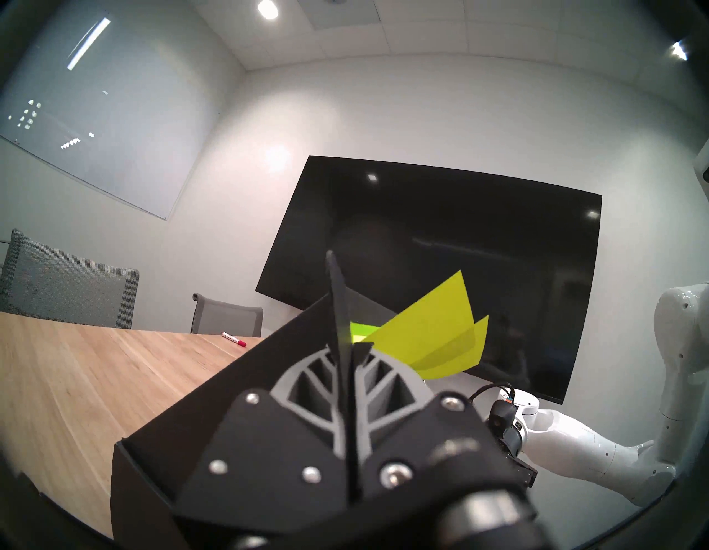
From where this photo was taken, how far away is the point at (197, 56)? Use m.
2.06 meters

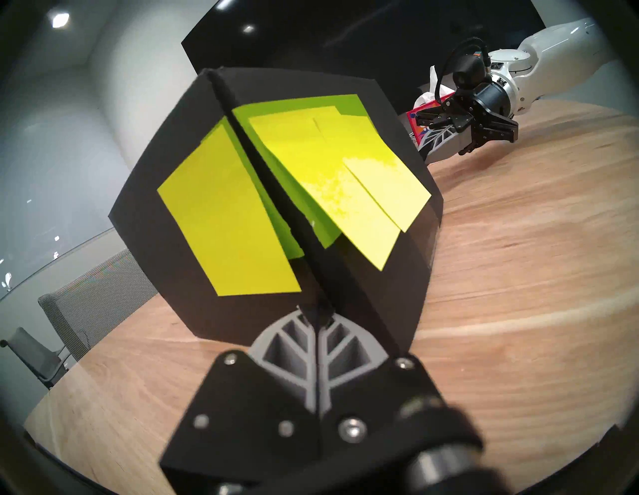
From where this photo was taken, how far away is the point at (117, 288)? Use m.
0.62 meters

